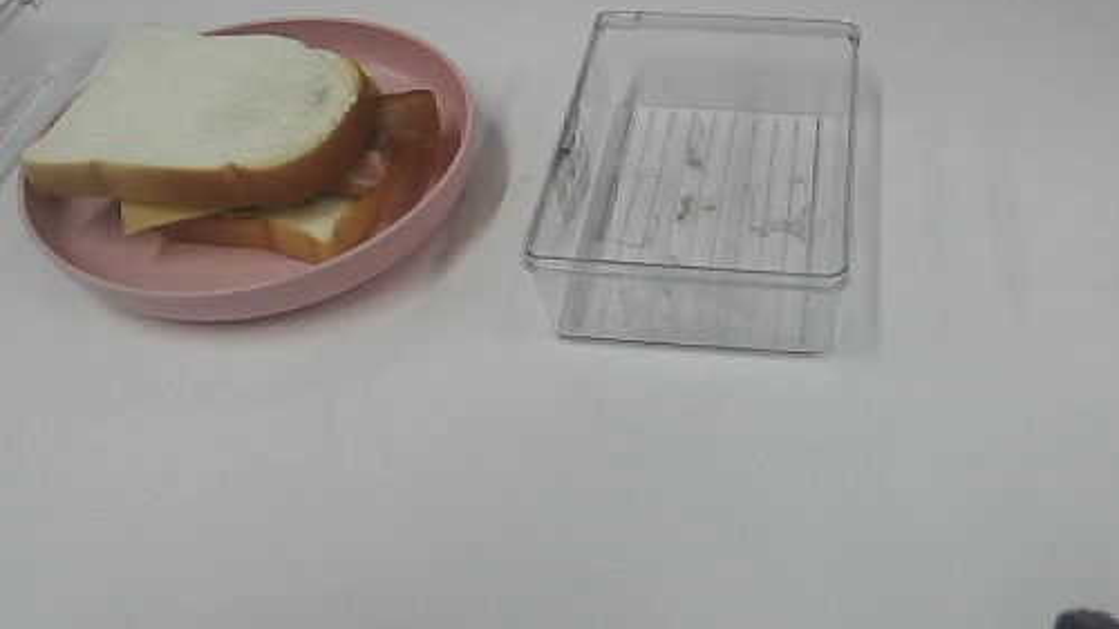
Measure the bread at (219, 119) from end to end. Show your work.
Real size ~ 13.2 cm
Edges: (70, 107), (371, 133)
Size in pixels = sqrt((371 - 70)**2 + (133 - 107)**2) = 302 px
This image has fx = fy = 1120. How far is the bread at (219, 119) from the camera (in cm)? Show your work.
Distance from the camera = focal length * real size / size in pixels = 1120 * 13.2 / 302 = 49.0 cm
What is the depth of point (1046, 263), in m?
0.514
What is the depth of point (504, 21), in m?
0.644
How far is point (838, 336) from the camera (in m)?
0.486
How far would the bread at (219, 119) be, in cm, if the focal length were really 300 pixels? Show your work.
Distance from the camera = focal length * real size / size in pixels = 300 * 13.2 / 302 = 13.1 cm
